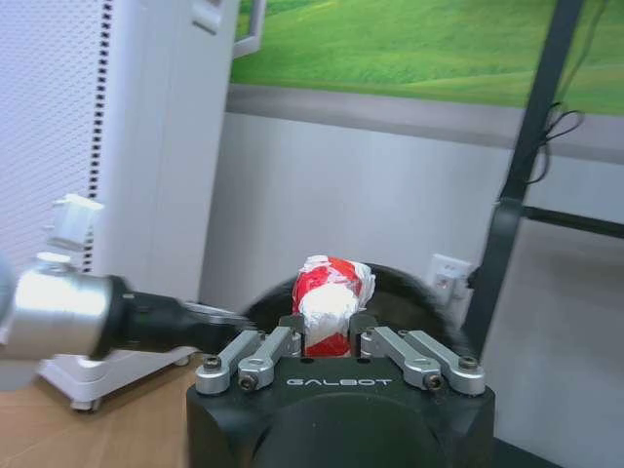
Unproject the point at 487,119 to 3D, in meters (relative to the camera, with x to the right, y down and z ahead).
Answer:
(0.383, -0.252, 0.810)

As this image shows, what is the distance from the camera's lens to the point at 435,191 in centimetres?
87.6

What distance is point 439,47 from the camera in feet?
2.77

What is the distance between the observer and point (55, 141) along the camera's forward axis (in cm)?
69.8

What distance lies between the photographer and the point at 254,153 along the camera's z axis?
111.6 cm

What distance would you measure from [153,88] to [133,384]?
670 millimetres

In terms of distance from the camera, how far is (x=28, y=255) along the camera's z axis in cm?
76.4

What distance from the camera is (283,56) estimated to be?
1041mm

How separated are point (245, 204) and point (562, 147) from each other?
0.80 meters

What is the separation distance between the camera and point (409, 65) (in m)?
0.88

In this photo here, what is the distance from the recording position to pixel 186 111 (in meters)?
0.76

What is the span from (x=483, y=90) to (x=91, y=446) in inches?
41.66

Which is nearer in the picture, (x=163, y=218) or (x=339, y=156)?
(x=163, y=218)

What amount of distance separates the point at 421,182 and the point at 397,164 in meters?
0.07

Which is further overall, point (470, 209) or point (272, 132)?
point (272, 132)

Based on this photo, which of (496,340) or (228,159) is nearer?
(496,340)

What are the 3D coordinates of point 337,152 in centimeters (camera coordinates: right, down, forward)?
(7.8, -21.9, 98.8)
